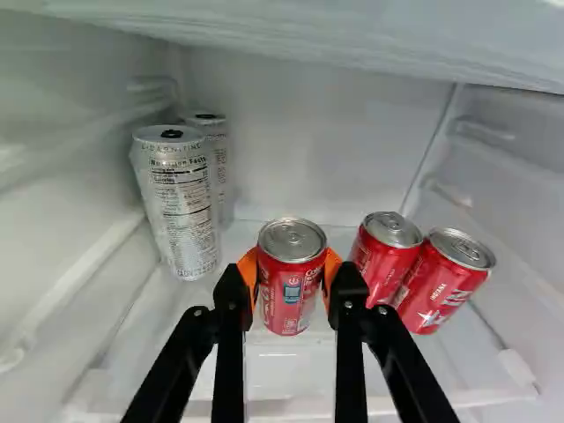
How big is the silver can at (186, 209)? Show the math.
Actual span ≈ 16.1 cm
Opposite edges: (161, 125), (206, 274)
Apparent span = √((206 - 161)² + (274 - 125)²) = 156 px
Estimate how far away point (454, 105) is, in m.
0.280
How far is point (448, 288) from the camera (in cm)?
18.0
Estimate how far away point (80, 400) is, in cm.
14.3
